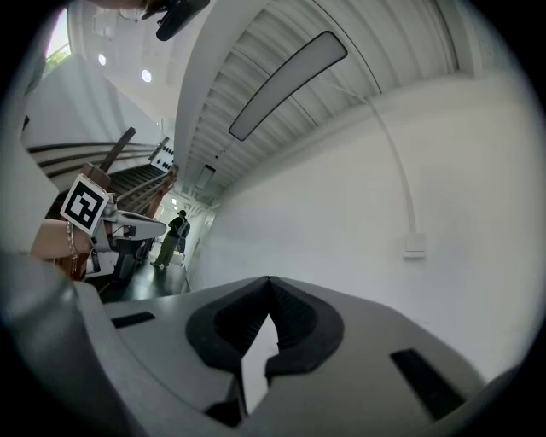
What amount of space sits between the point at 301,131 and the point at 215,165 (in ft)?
6.15

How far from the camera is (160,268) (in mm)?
2639

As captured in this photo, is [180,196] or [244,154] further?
[180,196]

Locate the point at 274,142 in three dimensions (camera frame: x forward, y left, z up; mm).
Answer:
(1632, -30, 985)

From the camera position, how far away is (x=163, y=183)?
2122 mm

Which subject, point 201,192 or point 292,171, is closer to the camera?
point 292,171

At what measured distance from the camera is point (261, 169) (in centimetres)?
191.6

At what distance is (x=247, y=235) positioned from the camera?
1354mm

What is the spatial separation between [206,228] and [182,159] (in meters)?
1.84

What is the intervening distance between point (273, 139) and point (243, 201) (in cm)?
97.4

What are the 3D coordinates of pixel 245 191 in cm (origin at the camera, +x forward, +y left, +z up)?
(201.9, 42.9, 37.1)

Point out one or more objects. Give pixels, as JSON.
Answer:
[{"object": "person", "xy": [177, 232]}]

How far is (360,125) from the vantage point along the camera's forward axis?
75.5 centimetres

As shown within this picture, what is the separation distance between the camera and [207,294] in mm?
70

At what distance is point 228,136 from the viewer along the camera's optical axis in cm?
167.6

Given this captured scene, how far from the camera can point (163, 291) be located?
5.748ft

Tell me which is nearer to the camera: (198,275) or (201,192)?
(198,275)

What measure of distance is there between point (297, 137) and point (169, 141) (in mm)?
5471
